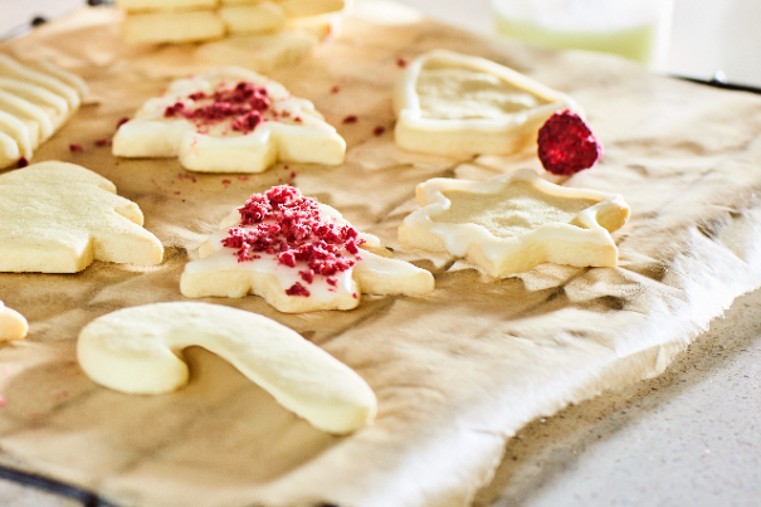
Prompt: How long is the cookie with white icing seen at (x=237, y=341) in actual size? In inches, please.
Response: 4 in.

